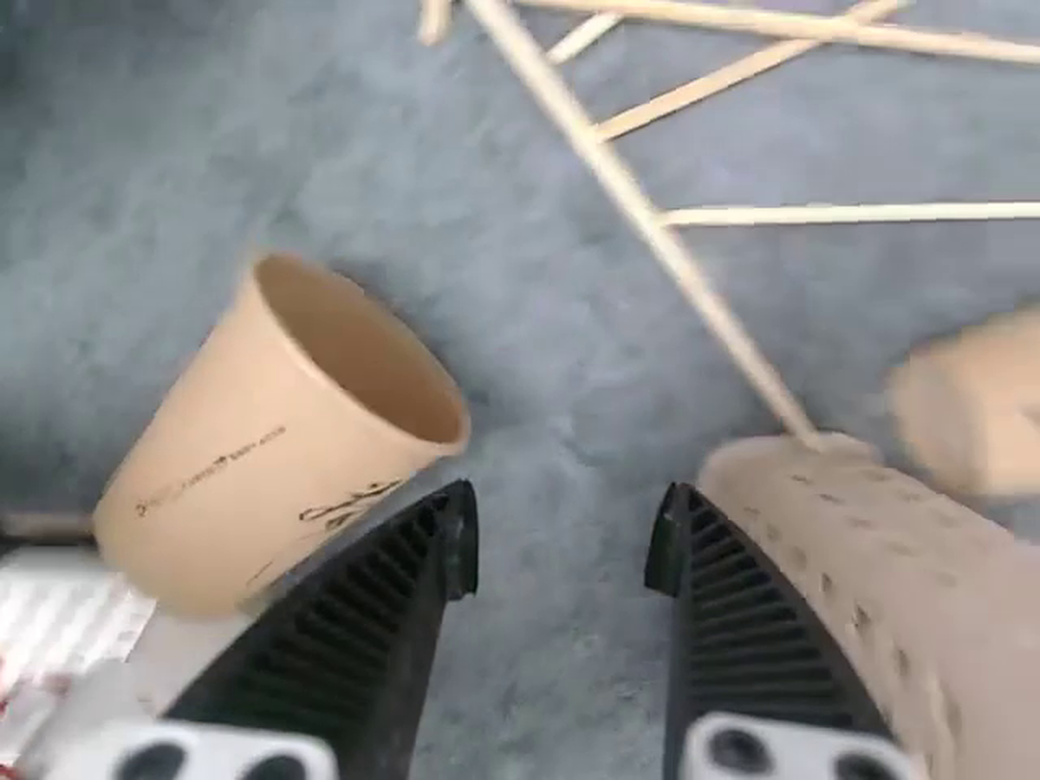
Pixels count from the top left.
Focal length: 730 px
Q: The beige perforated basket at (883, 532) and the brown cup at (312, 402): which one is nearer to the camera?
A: The brown cup.
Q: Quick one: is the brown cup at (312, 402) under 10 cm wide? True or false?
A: True.
